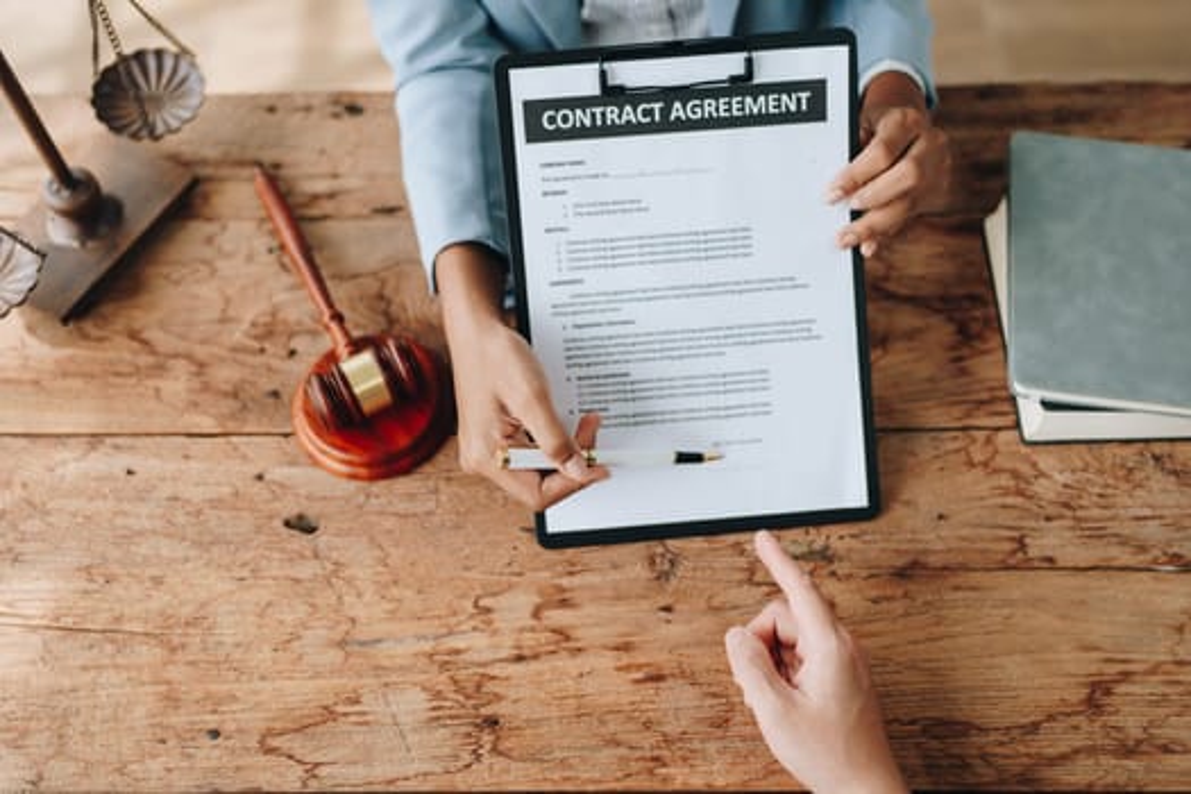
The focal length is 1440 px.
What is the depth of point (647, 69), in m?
0.928
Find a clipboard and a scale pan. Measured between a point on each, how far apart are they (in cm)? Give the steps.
Clipboard: pixel (695, 275), depth ≈ 96.1 cm
Scale pan: pixel (148, 94), depth ≈ 105.8 cm
Gap in the image plane ≈ 41.9 cm
Depth gap = 105.8 - 96.1 = 9.7 cm
Distance = √(gap in the image plane² + depth gap²) = √(41.9² + 9.7²) = 43.0 cm
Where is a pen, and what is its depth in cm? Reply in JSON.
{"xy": [602, 457], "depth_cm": 96.3}
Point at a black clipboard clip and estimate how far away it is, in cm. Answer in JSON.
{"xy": [674, 87], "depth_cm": 93.1}
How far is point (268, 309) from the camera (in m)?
1.092
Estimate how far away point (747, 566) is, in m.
0.994
